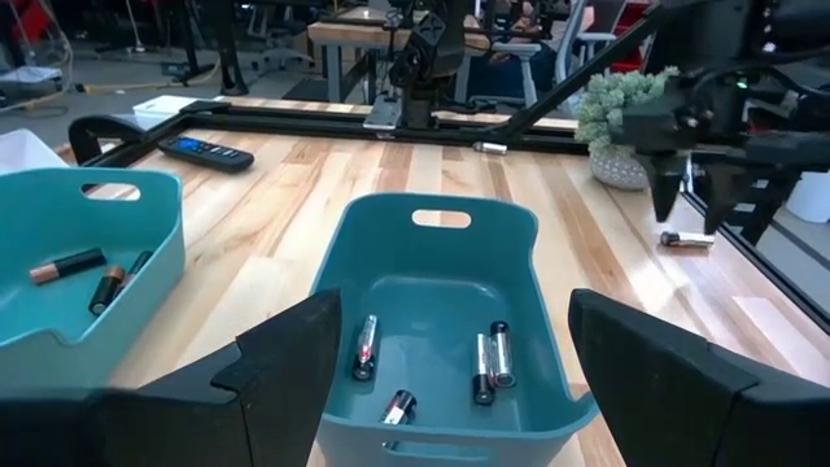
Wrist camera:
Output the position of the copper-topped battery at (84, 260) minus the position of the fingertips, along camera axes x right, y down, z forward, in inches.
-11.4, 0.0, 9.4
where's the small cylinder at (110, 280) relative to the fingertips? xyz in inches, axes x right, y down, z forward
-9.9, 0.6, 8.5
